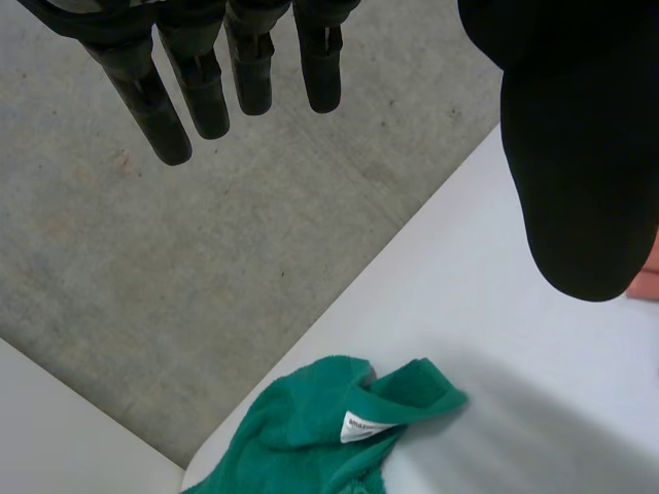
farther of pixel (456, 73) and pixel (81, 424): Pixel (456, 73).
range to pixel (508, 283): 364mm.
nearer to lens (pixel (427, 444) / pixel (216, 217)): Pixel (427, 444).
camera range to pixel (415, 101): 710mm.
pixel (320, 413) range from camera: 355mm.
